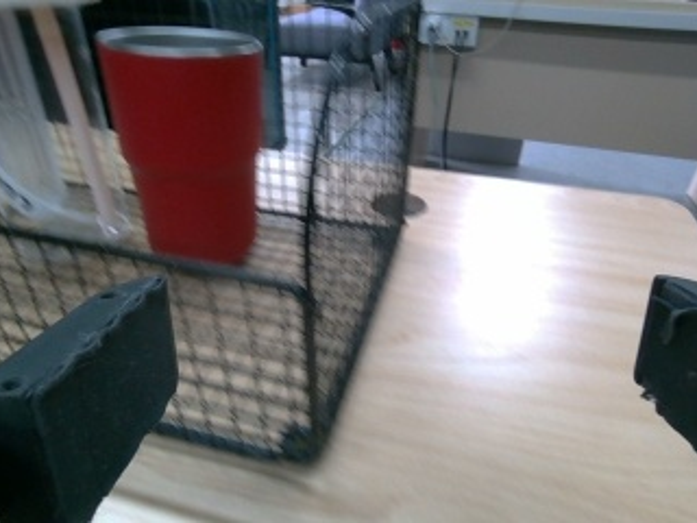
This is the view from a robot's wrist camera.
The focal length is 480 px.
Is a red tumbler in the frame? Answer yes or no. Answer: yes
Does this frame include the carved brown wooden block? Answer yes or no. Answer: no
